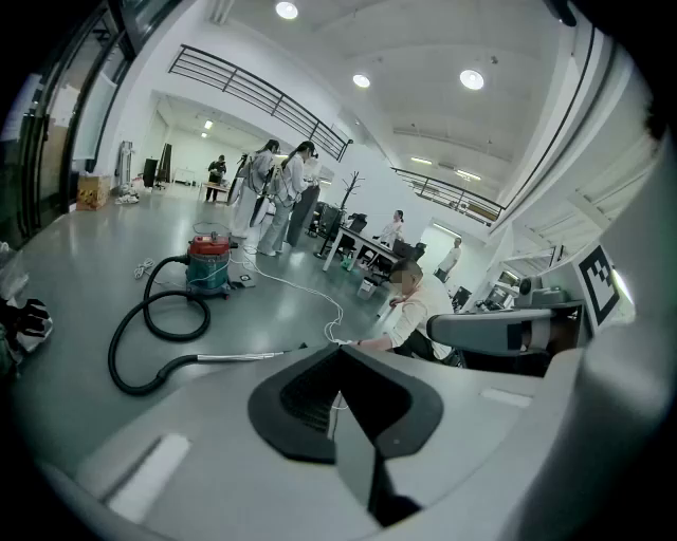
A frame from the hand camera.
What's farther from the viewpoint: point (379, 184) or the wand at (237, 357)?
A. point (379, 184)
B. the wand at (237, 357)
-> A.
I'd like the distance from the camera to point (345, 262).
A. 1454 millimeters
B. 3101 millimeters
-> B.
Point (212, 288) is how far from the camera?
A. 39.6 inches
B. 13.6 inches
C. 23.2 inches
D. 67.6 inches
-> A.
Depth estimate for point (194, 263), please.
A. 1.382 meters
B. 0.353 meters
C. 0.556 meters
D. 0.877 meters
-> D.
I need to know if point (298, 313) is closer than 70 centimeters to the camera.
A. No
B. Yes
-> A.
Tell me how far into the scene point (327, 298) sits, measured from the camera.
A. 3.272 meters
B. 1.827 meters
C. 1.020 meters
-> B.
